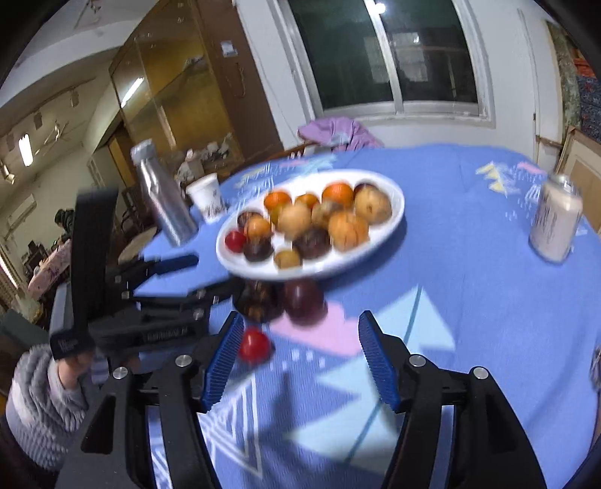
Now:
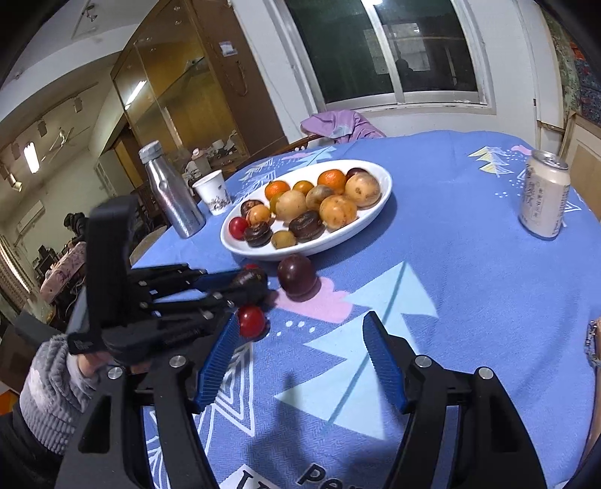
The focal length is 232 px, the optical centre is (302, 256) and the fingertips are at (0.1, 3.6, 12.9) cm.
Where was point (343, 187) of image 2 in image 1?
[351, 203]
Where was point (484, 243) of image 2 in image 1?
[497, 267]
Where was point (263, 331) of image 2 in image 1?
[268, 358]
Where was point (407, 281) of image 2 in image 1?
[423, 309]
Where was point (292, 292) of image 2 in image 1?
[298, 319]
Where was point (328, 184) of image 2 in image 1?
[335, 199]
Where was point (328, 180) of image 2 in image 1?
[335, 195]
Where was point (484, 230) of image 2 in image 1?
[497, 253]
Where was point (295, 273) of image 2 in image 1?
[301, 297]
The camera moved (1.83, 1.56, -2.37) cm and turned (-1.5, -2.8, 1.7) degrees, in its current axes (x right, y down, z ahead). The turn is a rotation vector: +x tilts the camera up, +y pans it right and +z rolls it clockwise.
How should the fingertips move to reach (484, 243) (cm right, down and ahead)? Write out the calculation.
Match in image 1: (497, 267)
Lens distortion: too large to triangulate
Depth by eye ~ 19.3 cm
Right of the camera ~ 19.8 cm
Down from the camera ~ -1.5 cm
From the fingertips = (right, down, depth) - fingertips = (19.8, -1.5, 19.3) - (0.1, 3.6, 12.9) = (19.7, -5.1, 6.4) cm
Between the fingers? no
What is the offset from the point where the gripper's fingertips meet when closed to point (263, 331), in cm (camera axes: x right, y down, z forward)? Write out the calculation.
Match in image 1: (268, 358)
Lens distortion: too large to triangulate
Depth by eye ~ 21.2 cm
Right of the camera ~ -3.7 cm
Down from the camera ~ 7.1 cm
From the fingertips = (right, down, depth) - fingertips = (-3.7, 7.1, 21.2) - (0.1, 3.6, 12.9) = (-3.8, 3.5, 8.3) cm
Between the fingers? no
